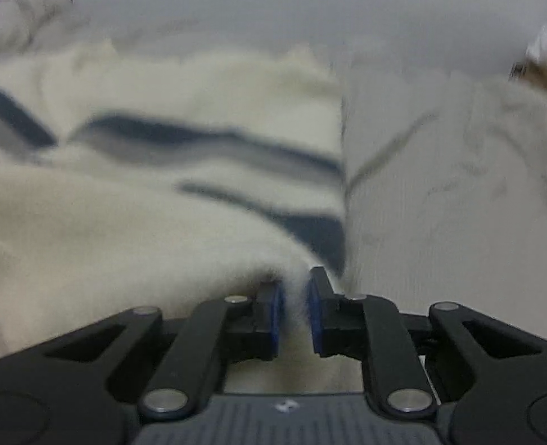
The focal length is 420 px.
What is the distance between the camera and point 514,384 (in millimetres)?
57

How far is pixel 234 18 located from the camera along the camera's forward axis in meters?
1.184

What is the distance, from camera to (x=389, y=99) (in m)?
0.526

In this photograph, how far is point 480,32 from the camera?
0.938 m

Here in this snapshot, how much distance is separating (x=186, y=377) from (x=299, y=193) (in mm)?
262

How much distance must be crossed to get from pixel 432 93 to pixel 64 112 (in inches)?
19.32

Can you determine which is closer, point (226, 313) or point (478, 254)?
point (226, 313)

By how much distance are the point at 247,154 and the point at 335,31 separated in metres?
0.908

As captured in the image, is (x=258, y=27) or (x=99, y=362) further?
(x=258, y=27)

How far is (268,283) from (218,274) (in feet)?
0.053

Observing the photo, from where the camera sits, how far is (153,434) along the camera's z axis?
0.170 feet

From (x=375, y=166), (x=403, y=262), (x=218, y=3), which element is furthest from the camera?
(x=218, y=3)

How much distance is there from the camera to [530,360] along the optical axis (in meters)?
0.061

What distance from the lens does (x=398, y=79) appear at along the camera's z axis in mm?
586

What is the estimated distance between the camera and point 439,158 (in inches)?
17.01

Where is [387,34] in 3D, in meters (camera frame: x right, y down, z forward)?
(0.315, -0.520, 1.043)

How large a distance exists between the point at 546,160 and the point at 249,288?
1.514ft

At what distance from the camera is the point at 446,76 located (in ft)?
2.028

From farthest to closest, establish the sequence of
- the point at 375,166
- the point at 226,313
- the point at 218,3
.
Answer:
the point at 218,3, the point at 375,166, the point at 226,313

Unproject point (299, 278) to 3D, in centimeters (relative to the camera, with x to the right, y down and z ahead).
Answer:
(0.8, 1.8, 13.2)

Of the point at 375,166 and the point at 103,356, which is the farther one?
the point at 375,166

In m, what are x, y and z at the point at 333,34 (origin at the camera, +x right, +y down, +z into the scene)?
(0.168, -0.538, 1.099)

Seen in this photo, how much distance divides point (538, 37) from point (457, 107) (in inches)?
22.27
